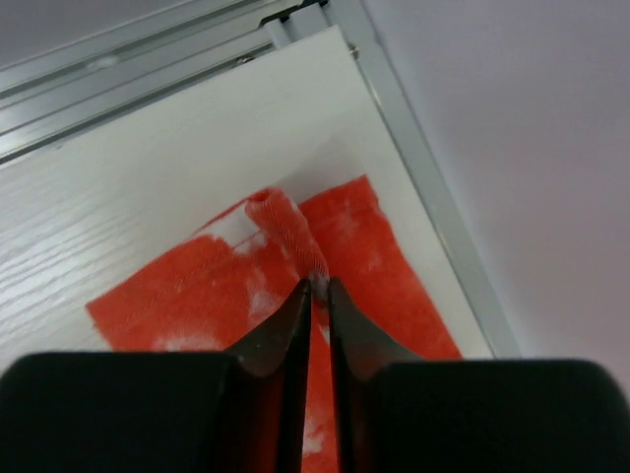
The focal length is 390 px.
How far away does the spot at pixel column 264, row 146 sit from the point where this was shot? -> 213 millimetres
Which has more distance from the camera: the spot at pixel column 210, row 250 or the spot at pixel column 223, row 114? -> the spot at pixel column 223, row 114
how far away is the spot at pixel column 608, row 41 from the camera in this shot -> 148 millimetres
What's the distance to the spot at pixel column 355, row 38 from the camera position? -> 242 millimetres
